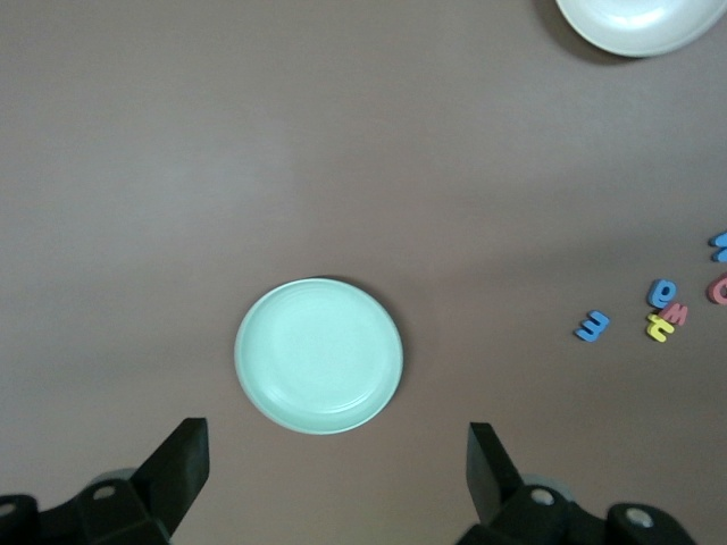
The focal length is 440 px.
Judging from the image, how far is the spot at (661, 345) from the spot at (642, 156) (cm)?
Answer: 23.5cm
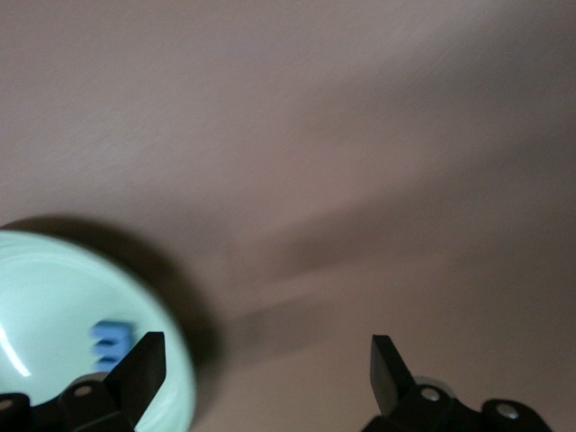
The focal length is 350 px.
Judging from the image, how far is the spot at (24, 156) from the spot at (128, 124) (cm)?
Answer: 6.8cm
